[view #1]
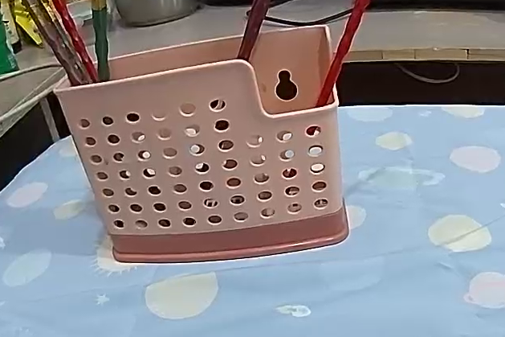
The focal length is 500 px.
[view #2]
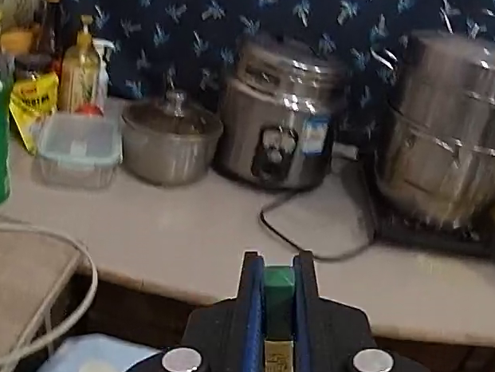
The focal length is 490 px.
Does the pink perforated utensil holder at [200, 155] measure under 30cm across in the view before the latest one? yes
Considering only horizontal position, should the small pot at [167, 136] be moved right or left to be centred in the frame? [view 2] right
